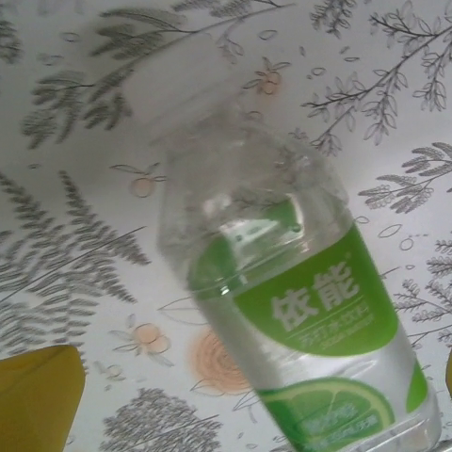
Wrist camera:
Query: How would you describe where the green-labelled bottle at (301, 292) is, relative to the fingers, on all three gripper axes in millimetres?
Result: right 11 mm, up 10 mm, forward 16 mm
